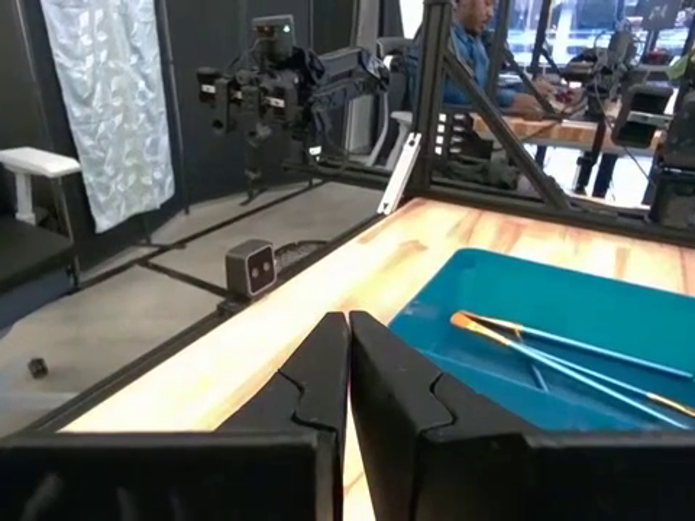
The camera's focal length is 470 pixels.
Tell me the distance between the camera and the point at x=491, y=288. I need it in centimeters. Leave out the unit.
45.0
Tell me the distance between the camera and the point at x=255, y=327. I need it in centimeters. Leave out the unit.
43.2
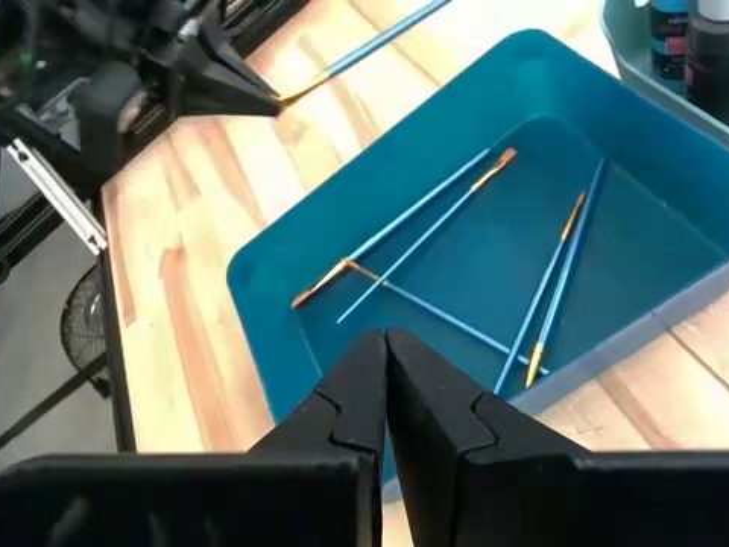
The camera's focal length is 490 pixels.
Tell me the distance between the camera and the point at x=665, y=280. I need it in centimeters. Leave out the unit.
27.3
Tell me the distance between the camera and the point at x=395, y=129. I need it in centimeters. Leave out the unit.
31.8
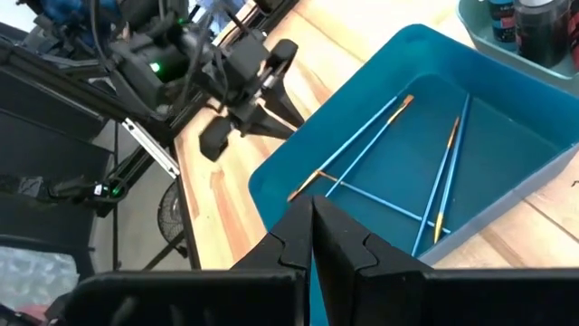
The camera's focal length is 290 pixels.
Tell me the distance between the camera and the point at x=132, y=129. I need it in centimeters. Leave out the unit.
59.4
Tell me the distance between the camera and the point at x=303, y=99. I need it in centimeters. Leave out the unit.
45.4
